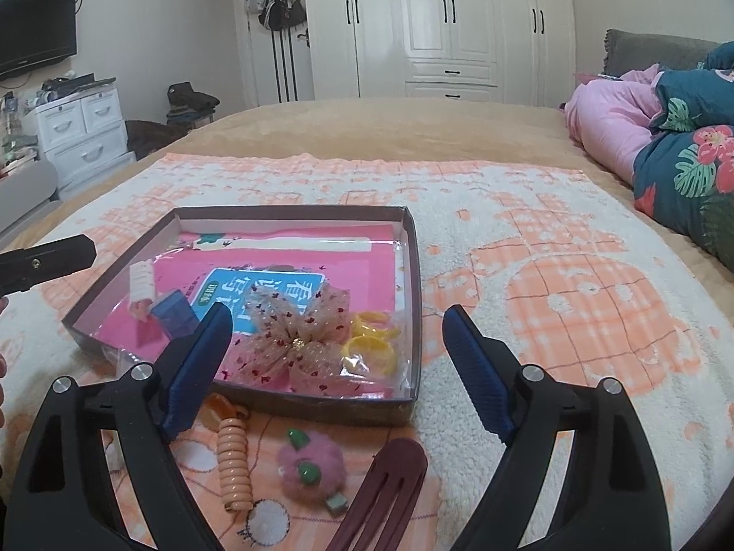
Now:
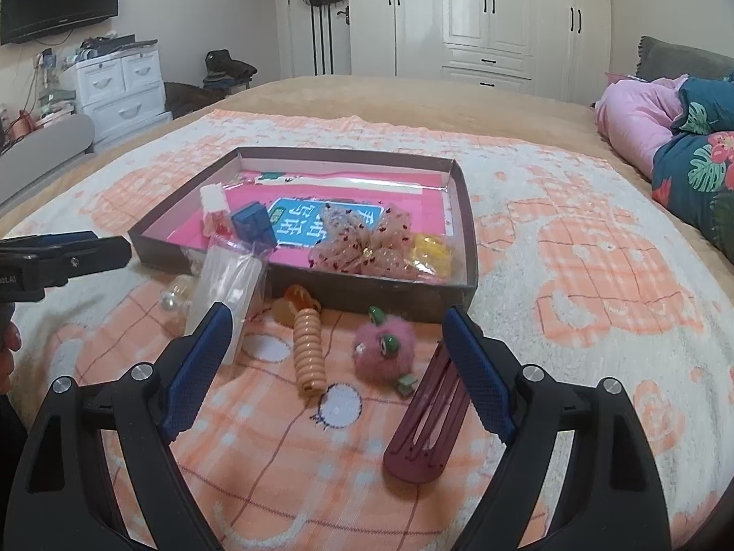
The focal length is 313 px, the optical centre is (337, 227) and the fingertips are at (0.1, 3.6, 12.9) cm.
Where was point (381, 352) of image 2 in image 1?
[300, 480]
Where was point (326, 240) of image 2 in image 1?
[247, 336]
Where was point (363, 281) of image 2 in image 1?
[282, 397]
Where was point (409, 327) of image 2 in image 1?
[334, 448]
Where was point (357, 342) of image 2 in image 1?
[278, 463]
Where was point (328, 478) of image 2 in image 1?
out of view
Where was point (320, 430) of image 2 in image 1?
[248, 545]
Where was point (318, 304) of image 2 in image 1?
[244, 410]
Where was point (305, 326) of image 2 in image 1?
[227, 441]
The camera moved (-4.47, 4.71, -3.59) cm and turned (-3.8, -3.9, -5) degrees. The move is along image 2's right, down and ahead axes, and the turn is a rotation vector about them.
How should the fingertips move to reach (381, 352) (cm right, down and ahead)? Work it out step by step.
Same point in image 1: (300, 480)
Lens distortion: too large to triangulate
Estimated depth ≈ 16.1 cm
Right of the camera ≈ 2.4 cm
Down from the camera ≈ 6.9 cm
Offset = (right, down, depth) - fingertips = (2.4, 6.9, 16.1) - (0.1, 3.6, 12.9) = (2.3, 3.3, 3.2) cm
Between the fingers? no
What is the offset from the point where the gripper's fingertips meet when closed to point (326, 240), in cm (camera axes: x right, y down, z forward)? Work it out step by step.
Same point in image 1: (247, 336)
Lens distortion: too large to triangulate
Estimated depth ≈ 23.8 cm
Right of the camera = (x - centre x) · depth / focal length = (326 - 337) · 23.8 / 313 = -0.8 cm
Down from the camera = (y - centre y) · depth / focal length = (240 - 227) · 23.8 / 313 = 1.0 cm
Offset = (right, down, depth) - fingertips = (-0.8, 1.0, 23.8) - (0.1, 3.6, 12.9) = (-0.9, -2.6, 10.9) cm
Between the fingers? no
